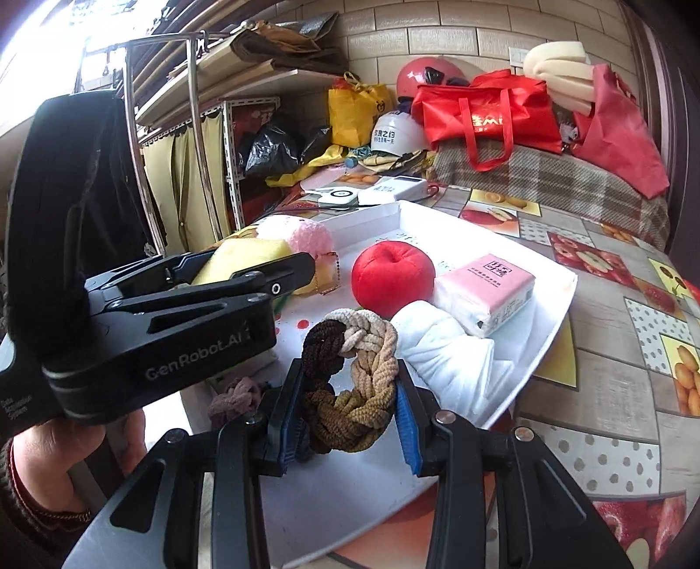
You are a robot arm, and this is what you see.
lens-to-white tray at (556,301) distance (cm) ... 19.4
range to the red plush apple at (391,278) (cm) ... 19.1
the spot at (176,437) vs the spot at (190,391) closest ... spot at (176,437)
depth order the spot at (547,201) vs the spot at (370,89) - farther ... spot at (370,89)
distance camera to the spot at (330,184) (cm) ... 58.8
